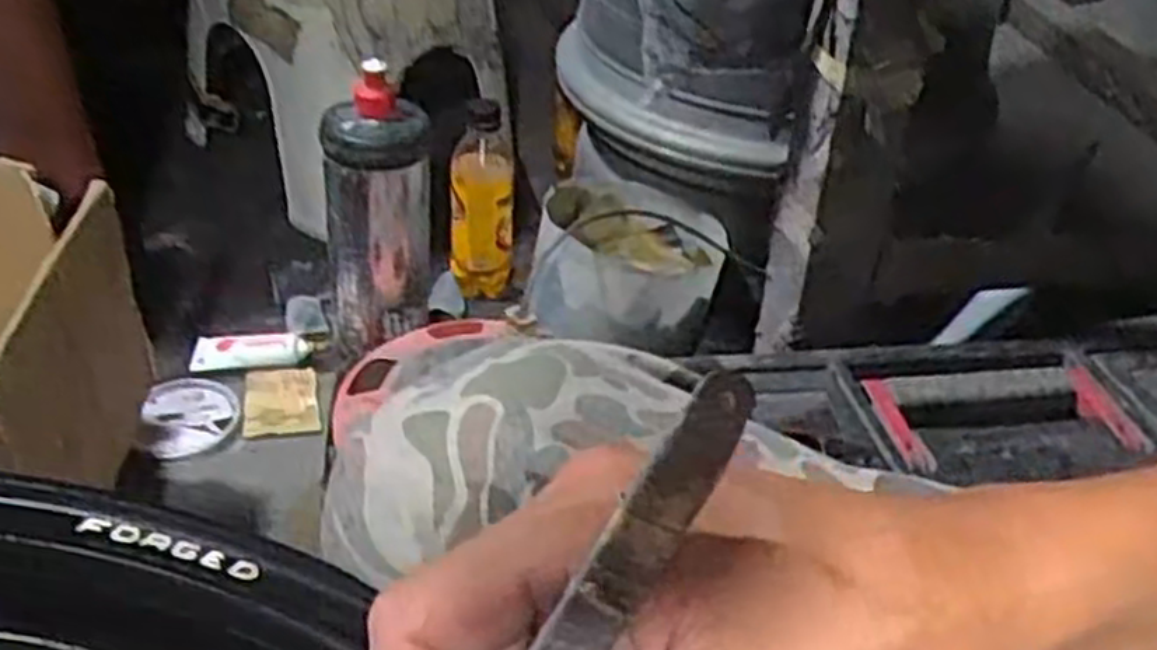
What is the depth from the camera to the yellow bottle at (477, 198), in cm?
96.5
